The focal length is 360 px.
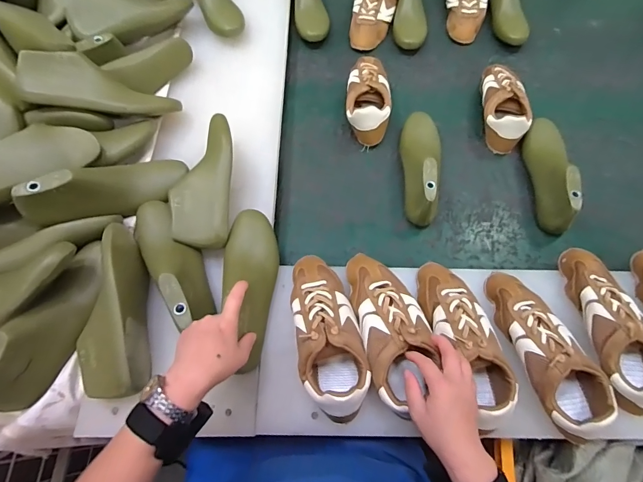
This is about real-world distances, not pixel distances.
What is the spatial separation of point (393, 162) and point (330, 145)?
0.14 metres

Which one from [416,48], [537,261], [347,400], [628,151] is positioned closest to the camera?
[347,400]

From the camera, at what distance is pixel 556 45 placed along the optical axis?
2.988 feet

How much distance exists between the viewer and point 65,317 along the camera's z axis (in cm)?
51.0

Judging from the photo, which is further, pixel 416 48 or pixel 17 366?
pixel 416 48

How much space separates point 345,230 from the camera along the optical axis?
66.7 centimetres

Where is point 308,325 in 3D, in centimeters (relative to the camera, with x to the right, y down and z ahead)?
(-1.6, 11.3, 48.3)

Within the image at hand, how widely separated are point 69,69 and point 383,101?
56.1cm

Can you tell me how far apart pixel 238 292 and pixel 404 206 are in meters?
0.36

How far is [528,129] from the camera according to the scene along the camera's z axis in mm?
716

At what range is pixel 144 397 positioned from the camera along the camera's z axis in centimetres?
37.7

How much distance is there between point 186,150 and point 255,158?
13.8 centimetres

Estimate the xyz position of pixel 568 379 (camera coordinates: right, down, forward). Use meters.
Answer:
(0.352, 0.197, 0.510)

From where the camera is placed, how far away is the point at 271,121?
0.73 meters

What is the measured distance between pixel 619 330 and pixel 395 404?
0.32 m

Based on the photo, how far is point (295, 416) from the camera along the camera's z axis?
0.50m

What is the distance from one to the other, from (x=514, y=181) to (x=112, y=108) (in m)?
0.77

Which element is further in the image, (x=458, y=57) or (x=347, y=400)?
(x=458, y=57)

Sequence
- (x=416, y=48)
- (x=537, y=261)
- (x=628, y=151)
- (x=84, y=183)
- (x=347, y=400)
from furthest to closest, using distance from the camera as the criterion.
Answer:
(x=416, y=48) → (x=628, y=151) → (x=537, y=261) → (x=84, y=183) → (x=347, y=400)

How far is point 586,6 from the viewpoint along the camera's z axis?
95.1 cm

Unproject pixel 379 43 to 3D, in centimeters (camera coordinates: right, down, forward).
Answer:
(14.0, -47.5, 87.2)

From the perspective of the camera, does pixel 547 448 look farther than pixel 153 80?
No

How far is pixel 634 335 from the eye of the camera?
471 millimetres
